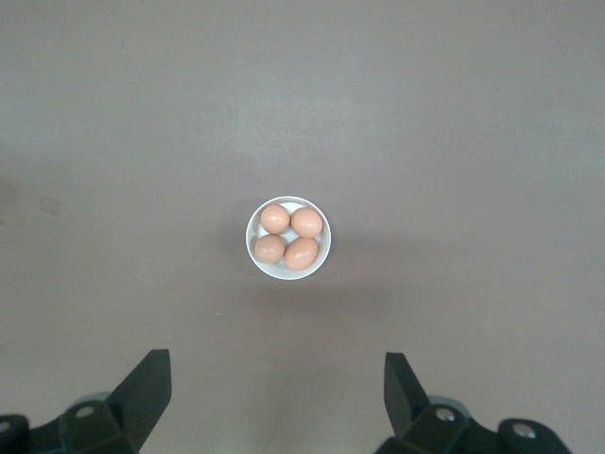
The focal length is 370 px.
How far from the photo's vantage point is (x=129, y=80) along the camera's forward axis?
1.718 feet

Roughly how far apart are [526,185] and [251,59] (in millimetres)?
446

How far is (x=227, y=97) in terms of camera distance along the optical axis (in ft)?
1.729

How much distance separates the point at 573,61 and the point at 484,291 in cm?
35.7

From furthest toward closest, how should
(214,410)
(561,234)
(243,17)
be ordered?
(214,410)
(561,234)
(243,17)

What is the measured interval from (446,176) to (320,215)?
201 millimetres

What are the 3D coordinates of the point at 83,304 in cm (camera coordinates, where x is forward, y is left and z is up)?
(57.8, 35.3, -12.0)

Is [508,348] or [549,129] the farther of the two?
[508,348]

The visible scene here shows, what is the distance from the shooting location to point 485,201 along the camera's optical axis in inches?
21.69

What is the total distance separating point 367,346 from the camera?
589 millimetres

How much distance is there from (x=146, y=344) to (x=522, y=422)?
23.60 inches

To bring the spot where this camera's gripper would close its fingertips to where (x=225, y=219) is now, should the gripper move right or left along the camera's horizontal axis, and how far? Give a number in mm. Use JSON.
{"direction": "left", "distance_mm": 110}

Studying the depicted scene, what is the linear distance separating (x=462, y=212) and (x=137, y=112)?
0.506 m

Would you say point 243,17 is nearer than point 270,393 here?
Yes

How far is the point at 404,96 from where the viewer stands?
52.6 centimetres

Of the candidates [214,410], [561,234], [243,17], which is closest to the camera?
[243,17]

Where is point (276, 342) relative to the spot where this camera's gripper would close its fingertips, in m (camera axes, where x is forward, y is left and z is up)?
(0.425, 0.035, -0.124)

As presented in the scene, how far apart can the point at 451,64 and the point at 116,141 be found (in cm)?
49.9

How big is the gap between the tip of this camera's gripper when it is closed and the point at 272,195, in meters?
0.403

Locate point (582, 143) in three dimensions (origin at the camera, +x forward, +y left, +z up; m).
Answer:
(0.536, -0.412, 0.126)

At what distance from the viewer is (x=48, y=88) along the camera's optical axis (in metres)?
0.526

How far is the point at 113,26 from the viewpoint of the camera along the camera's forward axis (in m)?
0.512

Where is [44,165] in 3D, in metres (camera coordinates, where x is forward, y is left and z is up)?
(0.543, 0.390, 0.095)

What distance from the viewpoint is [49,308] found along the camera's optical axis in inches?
22.80

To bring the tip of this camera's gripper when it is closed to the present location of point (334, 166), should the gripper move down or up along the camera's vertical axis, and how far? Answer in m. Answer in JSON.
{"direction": "up", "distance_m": 0.151}

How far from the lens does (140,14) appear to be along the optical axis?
50.9 cm

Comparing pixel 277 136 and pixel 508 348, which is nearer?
pixel 277 136
